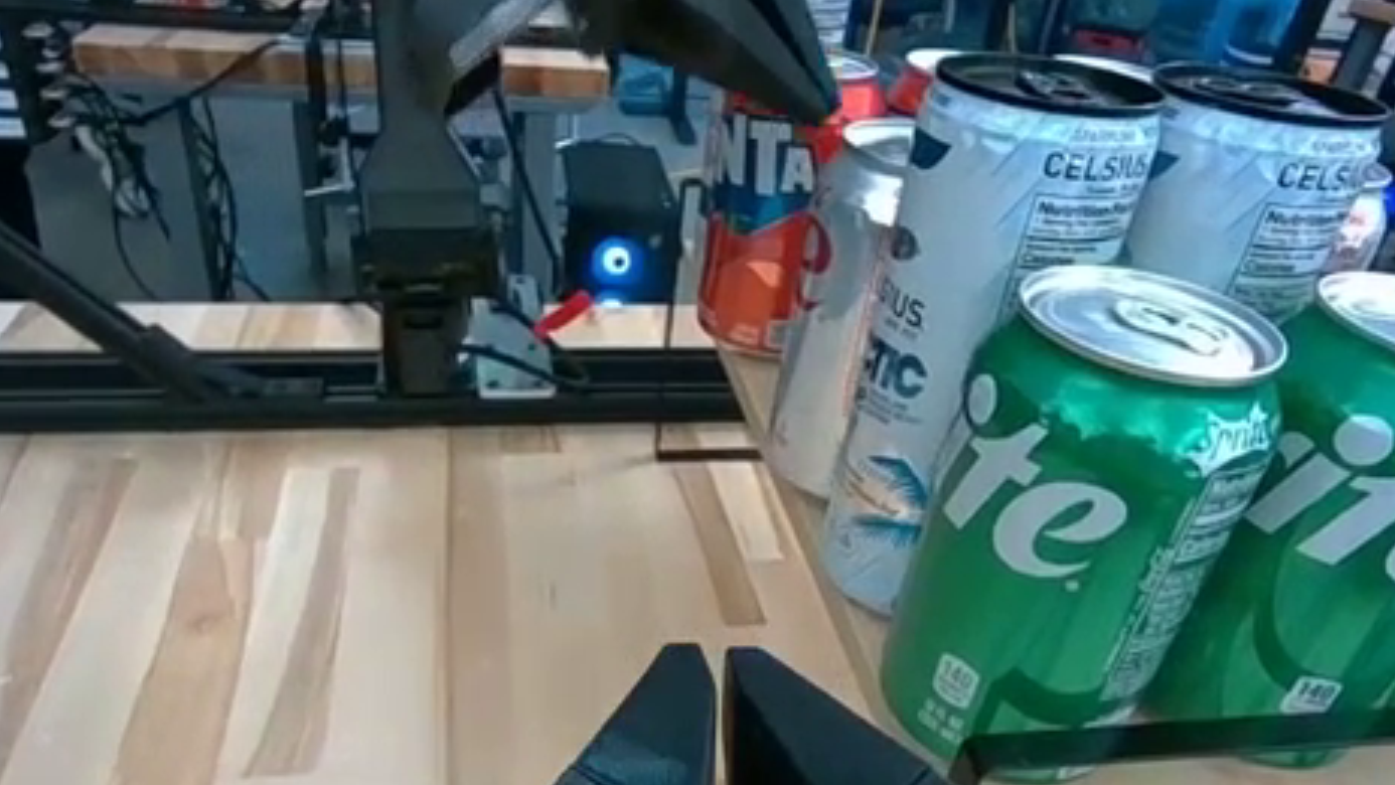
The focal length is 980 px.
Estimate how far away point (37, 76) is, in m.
1.51
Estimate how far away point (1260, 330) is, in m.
0.20
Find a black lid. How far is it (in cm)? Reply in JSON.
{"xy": [1263, 95], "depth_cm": 23.4}
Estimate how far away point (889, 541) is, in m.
0.29
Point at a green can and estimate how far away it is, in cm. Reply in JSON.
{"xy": [1109, 445], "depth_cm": 19.2}
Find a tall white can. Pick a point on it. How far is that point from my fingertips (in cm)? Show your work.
Where the fingertips would meet: pixel (736, 693), depth ~ 10.9 cm
Tall white can: pixel (1034, 143), depth ~ 21.8 cm
Forward = object depth - fingertip depth = 21.8 - 10.9 = 10.9 cm
Right of the fingertips ~ 7.8 cm
Down from the fingertips ~ -10.5 cm
Straight-line distance = sqrt(forward**2 + right**2 + down**2) = sqrt(10.9**2 + 7.8**2 + (-10.5)**2) = 17.0 cm
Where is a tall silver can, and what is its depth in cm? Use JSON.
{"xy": [862, 179], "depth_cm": 29.2}
